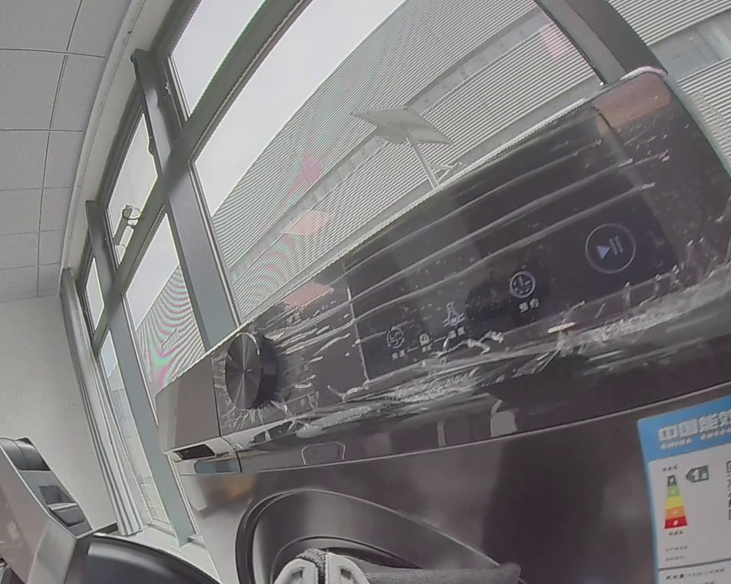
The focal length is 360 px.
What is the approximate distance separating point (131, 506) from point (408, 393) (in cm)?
374.4

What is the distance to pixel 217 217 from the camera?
4.935 feet

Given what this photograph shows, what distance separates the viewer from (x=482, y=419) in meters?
0.156

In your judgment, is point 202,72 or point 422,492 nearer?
point 422,492

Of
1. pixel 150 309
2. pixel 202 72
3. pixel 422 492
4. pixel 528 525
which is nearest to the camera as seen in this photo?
pixel 528 525

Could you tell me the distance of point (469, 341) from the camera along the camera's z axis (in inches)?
6.12

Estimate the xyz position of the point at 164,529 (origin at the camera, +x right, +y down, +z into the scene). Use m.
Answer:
(-1.705, 1.991, 2.300)

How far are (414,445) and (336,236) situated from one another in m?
0.947

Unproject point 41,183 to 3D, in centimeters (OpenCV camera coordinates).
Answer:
(-230.9, -94.4, 200.1)

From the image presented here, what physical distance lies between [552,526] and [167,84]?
2.216 m

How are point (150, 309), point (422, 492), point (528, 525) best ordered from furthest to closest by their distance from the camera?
point (150, 309) > point (422, 492) > point (528, 525)

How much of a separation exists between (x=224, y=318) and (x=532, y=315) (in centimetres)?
139.8

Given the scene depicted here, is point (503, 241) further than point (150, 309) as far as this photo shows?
No

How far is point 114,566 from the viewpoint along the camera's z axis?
268 millimetres

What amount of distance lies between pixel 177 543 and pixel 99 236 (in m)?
2.485

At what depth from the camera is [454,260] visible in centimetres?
16.7

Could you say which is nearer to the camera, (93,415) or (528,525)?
(528,525)

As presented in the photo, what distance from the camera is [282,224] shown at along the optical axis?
123.4cm

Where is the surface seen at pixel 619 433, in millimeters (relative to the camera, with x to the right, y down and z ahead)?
(104, 51, 123)

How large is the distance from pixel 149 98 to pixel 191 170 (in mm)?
523

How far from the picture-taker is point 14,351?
102.31 inches

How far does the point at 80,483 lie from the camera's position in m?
2.475

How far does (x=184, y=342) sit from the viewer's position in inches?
68.57
